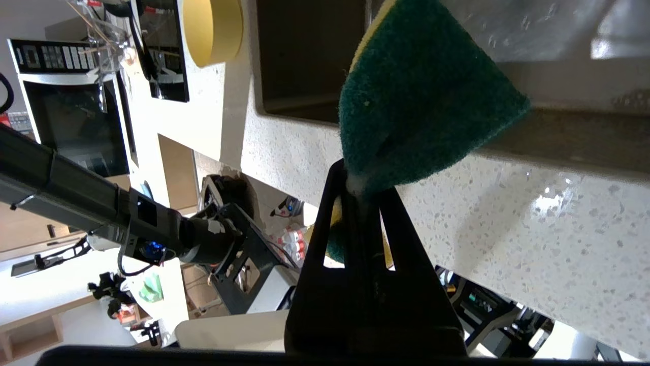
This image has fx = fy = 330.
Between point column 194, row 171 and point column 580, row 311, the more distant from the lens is point column 194, row 171.
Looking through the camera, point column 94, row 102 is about 114cm away.
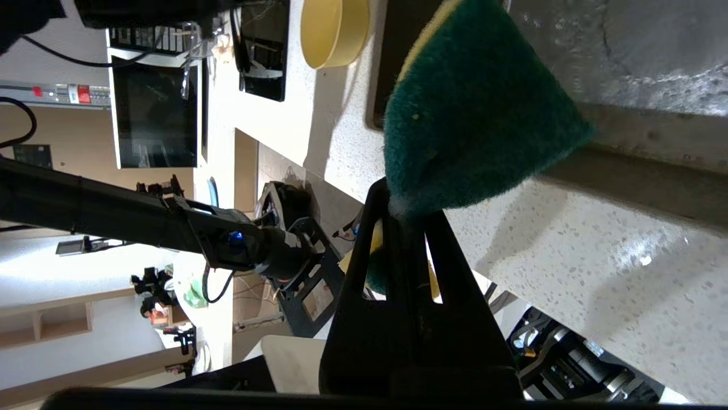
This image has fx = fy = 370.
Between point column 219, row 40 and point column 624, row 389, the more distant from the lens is point column 219, row 40.
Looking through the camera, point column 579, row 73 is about 45cm away.
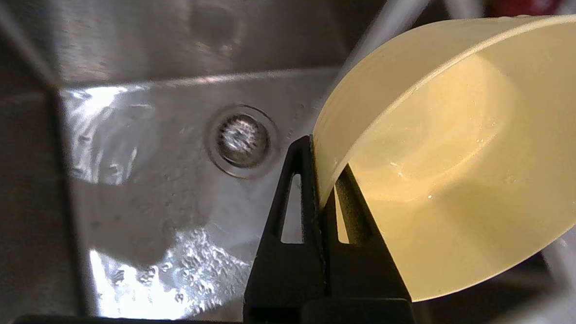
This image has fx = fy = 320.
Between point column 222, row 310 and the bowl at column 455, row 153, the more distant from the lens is point column 222, row 310.
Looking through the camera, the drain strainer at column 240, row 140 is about 50cm away.
